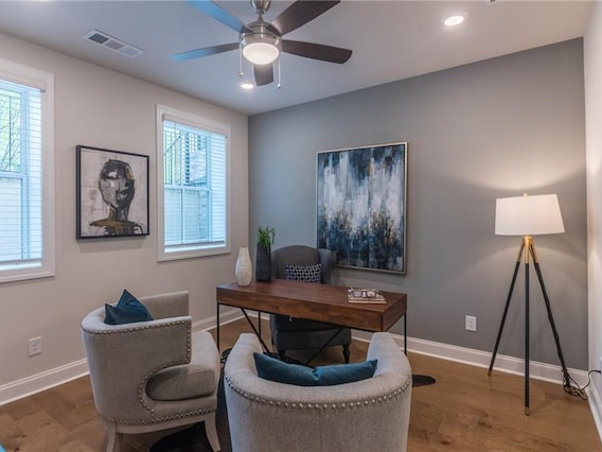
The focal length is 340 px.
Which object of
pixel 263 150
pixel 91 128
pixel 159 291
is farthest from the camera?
pixel 263 150

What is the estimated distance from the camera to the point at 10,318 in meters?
2.44

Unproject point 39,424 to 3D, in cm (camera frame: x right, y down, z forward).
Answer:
(-168, 128, 214)

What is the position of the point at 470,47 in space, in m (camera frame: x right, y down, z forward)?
(1.33, -1.41, 2.66)

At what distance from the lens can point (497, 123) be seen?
2.87m

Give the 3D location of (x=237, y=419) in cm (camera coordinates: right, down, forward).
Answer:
(-21, 64, 111)

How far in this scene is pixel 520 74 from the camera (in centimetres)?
275

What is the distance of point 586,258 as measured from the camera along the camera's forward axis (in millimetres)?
2546

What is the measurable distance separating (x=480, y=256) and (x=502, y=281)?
27cm

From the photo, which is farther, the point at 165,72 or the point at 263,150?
the point at 263,150

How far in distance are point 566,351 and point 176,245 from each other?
12.1 feet

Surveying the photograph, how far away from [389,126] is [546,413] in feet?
8.63

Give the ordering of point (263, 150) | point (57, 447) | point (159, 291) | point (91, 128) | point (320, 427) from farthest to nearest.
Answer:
point (263, 150)
point (159, 291)
point (91, 128)
point (57, 447)
point (320, 427)

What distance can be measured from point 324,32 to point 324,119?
4.61ft

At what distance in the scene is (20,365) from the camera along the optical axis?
2.49 meters

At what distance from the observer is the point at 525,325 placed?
2535 millimetres

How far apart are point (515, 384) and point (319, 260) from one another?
1953mm

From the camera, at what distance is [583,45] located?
2503 millimetres

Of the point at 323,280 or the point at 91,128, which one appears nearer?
the point at 91,128

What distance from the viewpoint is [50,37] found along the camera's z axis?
2470mm

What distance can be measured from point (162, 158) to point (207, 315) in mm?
1851

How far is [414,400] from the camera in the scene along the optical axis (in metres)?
2.43
